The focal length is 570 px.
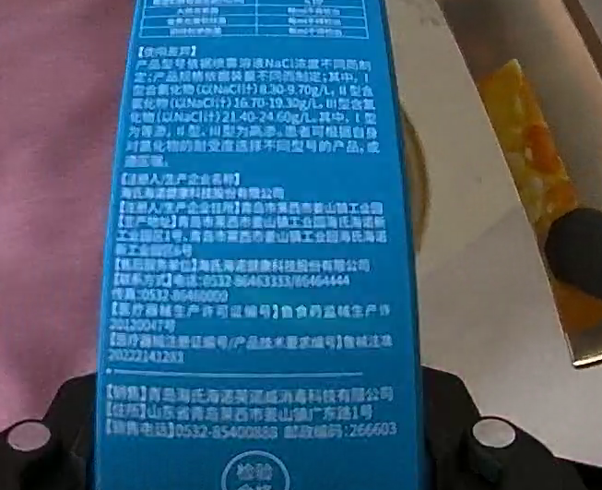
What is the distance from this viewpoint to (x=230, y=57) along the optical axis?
3.47 inches

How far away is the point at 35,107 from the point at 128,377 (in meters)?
0.175

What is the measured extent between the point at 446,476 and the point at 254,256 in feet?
0.143

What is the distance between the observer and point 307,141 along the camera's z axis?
3.34 inches

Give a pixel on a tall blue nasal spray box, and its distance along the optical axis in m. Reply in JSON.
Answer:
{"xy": [258, 219], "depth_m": 0.081}

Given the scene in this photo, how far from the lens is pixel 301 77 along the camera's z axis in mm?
88

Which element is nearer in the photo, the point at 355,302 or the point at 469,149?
the point at 355,302

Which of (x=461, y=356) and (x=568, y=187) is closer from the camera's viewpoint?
(x=568, y=187)

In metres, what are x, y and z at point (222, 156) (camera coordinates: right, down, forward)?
(-0.012, -0.013, 0.083)

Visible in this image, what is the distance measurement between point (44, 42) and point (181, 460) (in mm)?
203

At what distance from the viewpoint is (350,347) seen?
77 millimetres

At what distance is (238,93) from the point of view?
86mm

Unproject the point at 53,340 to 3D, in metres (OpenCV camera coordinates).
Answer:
(-0.095, 0.039, 0.205)

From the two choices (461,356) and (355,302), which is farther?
(461,356)

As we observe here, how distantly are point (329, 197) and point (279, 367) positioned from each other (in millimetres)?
26

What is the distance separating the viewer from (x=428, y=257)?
0.936 m

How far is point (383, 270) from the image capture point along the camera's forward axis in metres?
0.081

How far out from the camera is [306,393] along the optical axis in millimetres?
75
